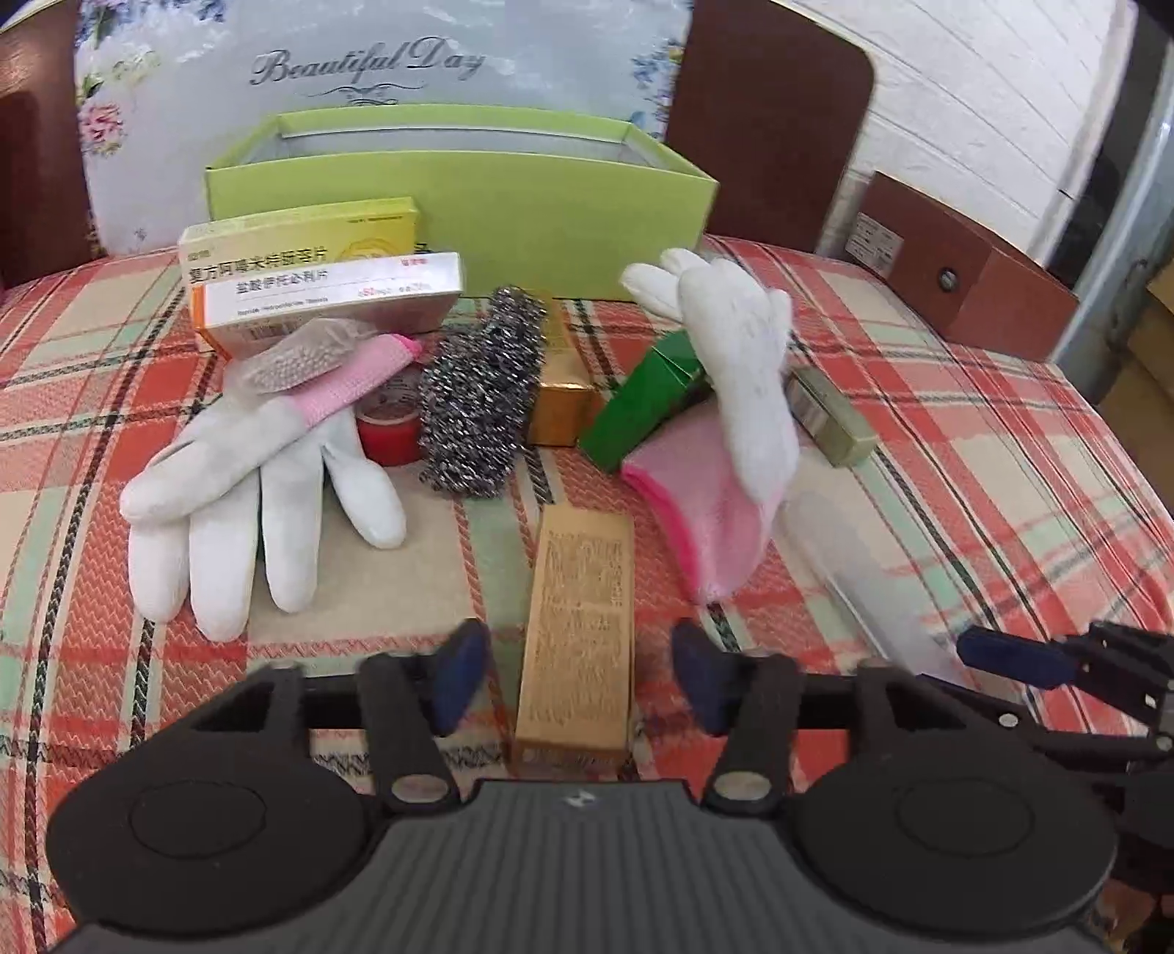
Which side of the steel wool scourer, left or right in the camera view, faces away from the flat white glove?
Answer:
Right.
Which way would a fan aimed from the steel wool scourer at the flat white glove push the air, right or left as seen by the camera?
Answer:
Left.
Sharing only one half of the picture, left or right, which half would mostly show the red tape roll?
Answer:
Left.
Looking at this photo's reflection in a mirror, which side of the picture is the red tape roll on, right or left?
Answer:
Right.
